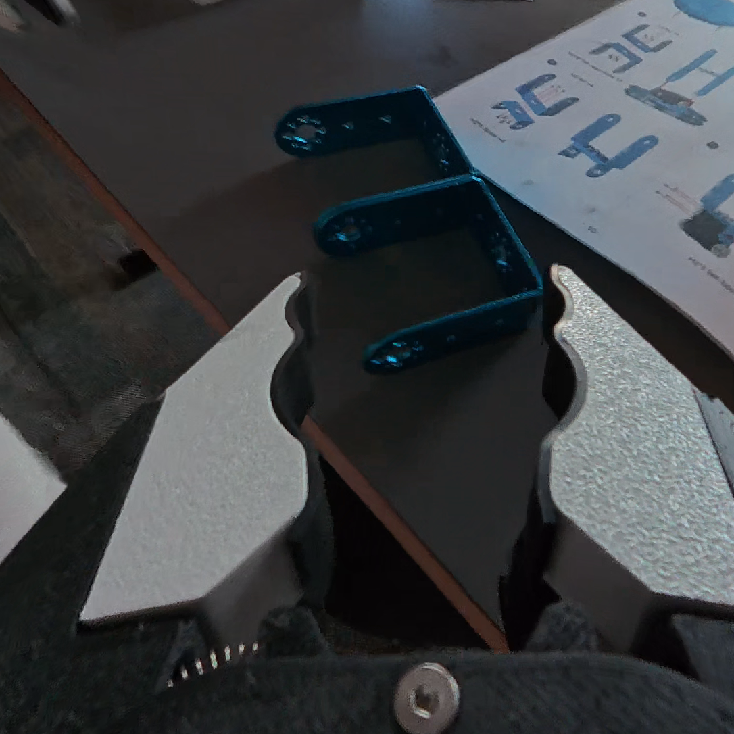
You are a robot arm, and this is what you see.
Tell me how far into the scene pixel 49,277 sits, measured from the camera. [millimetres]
1604
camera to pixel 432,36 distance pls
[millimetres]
275
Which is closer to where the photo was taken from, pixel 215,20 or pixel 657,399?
pixel 657,399
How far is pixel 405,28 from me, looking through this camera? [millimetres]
278
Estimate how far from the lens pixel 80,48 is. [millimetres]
262
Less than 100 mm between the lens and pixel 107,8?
nope
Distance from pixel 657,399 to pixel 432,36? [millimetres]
265
